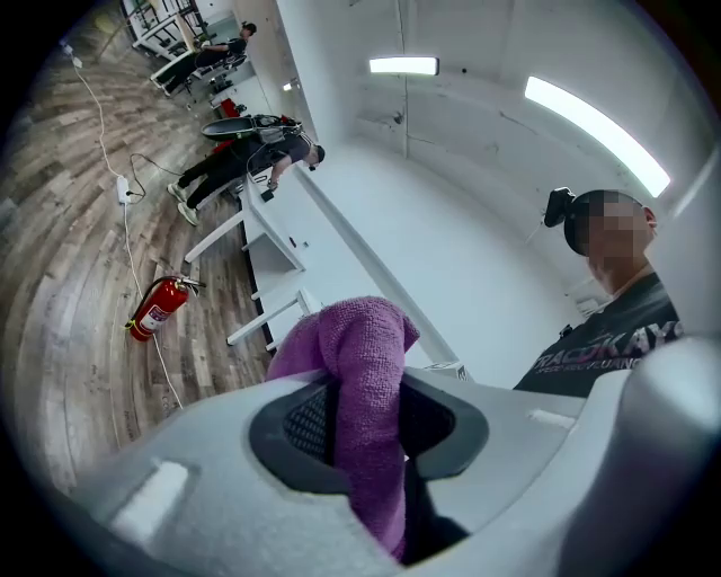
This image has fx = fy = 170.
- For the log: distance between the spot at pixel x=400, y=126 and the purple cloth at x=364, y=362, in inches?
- Straight line: 129.5 in.
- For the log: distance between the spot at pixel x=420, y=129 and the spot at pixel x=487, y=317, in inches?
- Straight line: 103.4 in.
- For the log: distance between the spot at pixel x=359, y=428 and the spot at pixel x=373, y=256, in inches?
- Straight line: 71.3 in.
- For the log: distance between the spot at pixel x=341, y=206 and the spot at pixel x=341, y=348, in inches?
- Straight line: 90.5 in.
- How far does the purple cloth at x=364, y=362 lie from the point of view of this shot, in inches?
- 2.9 in, roughly.
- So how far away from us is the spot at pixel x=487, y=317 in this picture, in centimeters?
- 131.3 cm from the camera.
